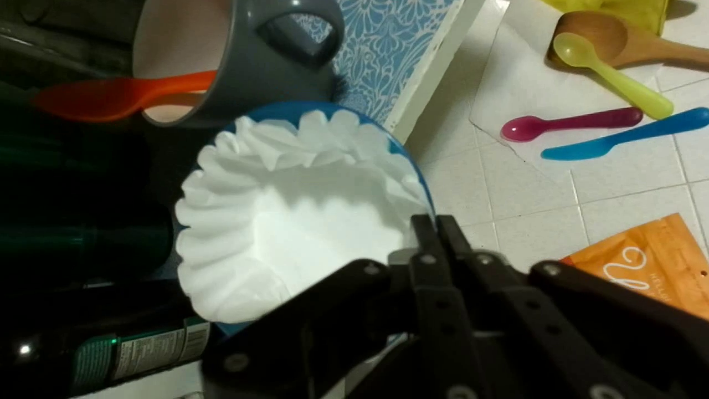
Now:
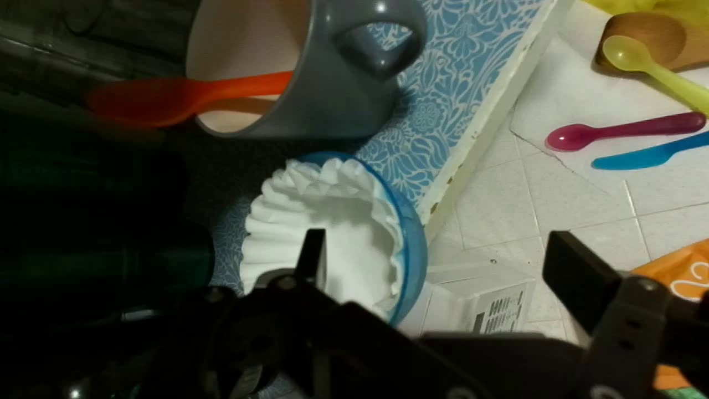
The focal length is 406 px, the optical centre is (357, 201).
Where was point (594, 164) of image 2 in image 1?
[543, 154]
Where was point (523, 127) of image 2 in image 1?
[481, 118]
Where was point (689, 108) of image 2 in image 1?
[629, 104]
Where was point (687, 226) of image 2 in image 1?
[622, 214]
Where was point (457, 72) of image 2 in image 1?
[380, 67]
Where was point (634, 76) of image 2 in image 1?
[582, 71]
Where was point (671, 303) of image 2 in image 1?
on the gripper
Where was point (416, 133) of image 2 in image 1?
hidden
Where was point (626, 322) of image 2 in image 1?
on the gripper
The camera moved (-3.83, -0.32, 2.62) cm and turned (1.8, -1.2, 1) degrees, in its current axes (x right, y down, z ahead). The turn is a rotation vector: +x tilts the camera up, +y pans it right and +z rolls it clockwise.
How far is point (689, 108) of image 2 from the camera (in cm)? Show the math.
Same point in image 1: (629, 104)
Lens distortion: small
With the camera's turn undone = (629, 104) rotated by (-1.8, 1.2, -1) degrees = (638, 111)
Parallax in x = 638 - 689 = -51 px
Pixels from centre = 638 - 357 = 281 px
Depth = (focal length * move right - pixels from centre * move ahead) / parallax = (406 * (-3.83) - 281 * 2.62) / (-51) = (-1554.98 - 736.22) / (-51) = -2291.2 / (-51) = 44.9 cm
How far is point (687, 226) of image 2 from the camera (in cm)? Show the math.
Same point in image 1: (622, 214)
Lens distortion: small
With the camera's turn undone = (622, 214) rotated by (-1.8, 1.2, -1) degrees = (635, 222)
Parallax in x = 635 - 687 = -52 px
Pixels from centre = 635 - 357 = 278 px
Depth = (focal length * move right - pixels from centre * move ahead) / parallax = (406 * (-3.83) - 278 * 2.62) / (-52) = (-1554.98 - 728.36) / (-52) = -2283.34 / (-52) = 43.9 cm
